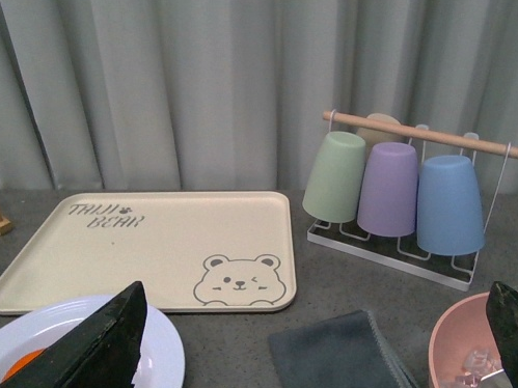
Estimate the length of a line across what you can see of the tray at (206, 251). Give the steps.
True size ≈ 38.7 cm
Opposite edges: (18, 253), (291, 251)
Size in the image = √((291 - 18)² + (253 - 251)²) = 273 px
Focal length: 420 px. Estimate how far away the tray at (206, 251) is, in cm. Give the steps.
Depth = focal length × true size / size in the image = 420 × 38.7 / 273 = 59.5 cm
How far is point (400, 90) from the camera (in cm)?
67.7
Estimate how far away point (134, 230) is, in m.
0.65
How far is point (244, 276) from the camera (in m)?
0.55
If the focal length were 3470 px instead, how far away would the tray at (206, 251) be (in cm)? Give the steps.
Depth = focal length × true size / size in the image = 3470 × 38.7 / 273 = 491.9 cm
